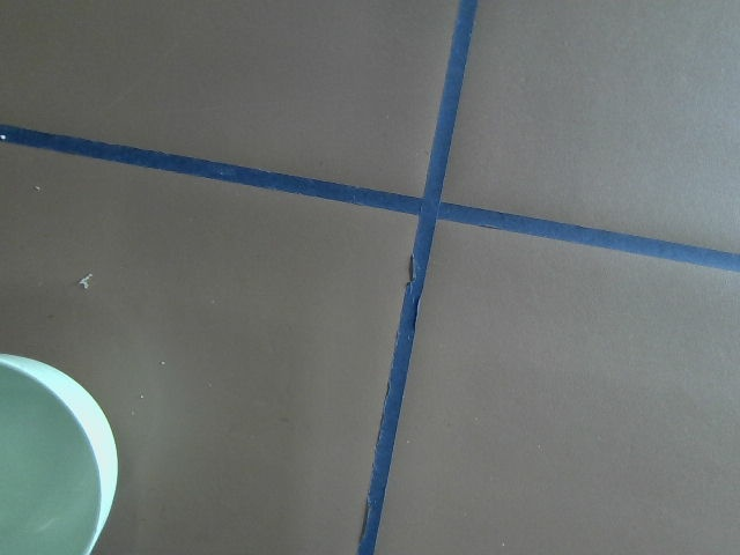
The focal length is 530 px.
Q: Where along the depth axis is the spot at (709, 390), counting from the camera? (in millimetres)
A: 314 millimetres.
Q: Determine whether the spot at (252, 297) is located at a distance greater than 660 millimetres from the camera. Reply YES or NO.
A: NO.
Q: From where this photo was taken, how far away is the spot at (139, 415)? (in millimetres)
A: 319 millimetres.
